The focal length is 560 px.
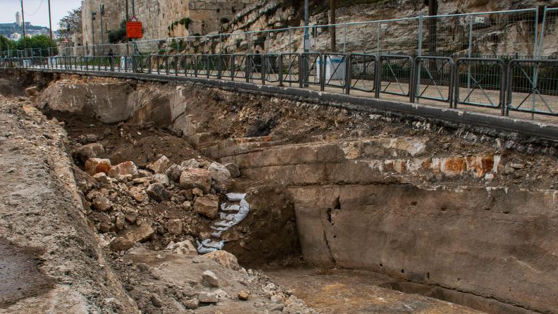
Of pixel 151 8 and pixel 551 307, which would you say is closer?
pixel 551 307

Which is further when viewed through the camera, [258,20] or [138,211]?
[258,20]

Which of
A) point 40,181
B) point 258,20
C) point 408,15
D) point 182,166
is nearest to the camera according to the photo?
point 40,181

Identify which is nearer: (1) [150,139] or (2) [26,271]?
(2) [26,271]

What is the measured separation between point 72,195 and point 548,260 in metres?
6.56

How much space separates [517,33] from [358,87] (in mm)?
3359

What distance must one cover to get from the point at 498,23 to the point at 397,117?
3.30 meters

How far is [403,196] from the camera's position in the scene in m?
9.21

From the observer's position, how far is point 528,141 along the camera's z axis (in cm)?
774

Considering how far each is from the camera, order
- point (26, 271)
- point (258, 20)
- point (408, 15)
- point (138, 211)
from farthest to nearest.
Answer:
point (258, 20), point (408, 15), point (138, 211), point (26, 271)

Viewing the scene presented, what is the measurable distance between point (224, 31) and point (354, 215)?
24378 millimetres

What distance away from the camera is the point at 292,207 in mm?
11325

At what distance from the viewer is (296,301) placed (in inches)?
308

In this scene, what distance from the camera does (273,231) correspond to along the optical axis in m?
11.1

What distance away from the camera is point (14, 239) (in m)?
5.24

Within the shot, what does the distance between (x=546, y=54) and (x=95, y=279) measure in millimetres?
9091

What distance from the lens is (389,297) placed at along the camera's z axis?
28.1 feet

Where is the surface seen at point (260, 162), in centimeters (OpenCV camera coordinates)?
(-42, 12, 1248)

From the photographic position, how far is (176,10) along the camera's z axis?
35955mm

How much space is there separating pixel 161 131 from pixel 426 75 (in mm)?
9440

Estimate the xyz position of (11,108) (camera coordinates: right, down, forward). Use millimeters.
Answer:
(-7032, -1271, 14735)

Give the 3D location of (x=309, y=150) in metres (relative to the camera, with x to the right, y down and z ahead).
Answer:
(0.62, -0.14, 11.20)

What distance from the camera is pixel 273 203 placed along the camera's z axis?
11.3 m
